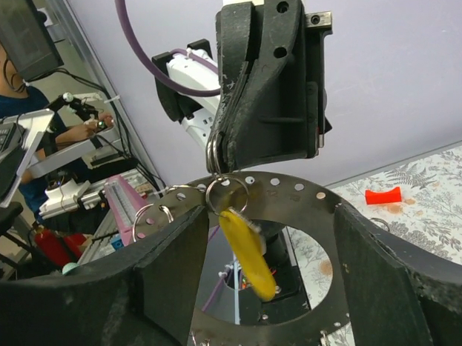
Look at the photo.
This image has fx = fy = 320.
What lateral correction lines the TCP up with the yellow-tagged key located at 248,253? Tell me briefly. 1.0 cm left, approximately.
